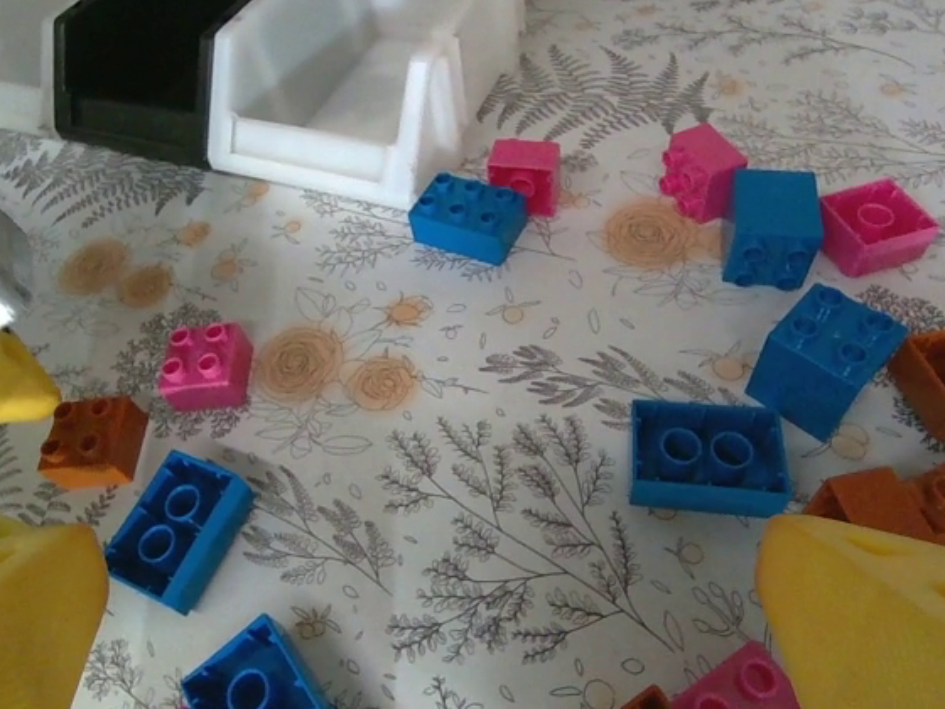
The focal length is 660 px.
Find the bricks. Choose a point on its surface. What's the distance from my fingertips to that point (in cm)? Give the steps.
Where the fingertips would meet: pixel (431, 554), depth: about 9.3 cm
Bricks: pixel (773, 228), depth: about 25.7 cm
Forward = object depth - fingertip depth = 25.7 - 9.3 = 16.4 cm
Right of the fingertips: about 13.7 cm
Down from the fingertips: about -6.5 cm
Distance = sqrt(forward^2 + right^2 + down^2) = sqrt(16.4^2 + 13.7^2 + (-6.5)^2) = 22.3 cm
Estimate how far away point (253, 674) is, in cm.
20.1
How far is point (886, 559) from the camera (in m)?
0.08
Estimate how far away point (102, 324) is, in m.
0.33
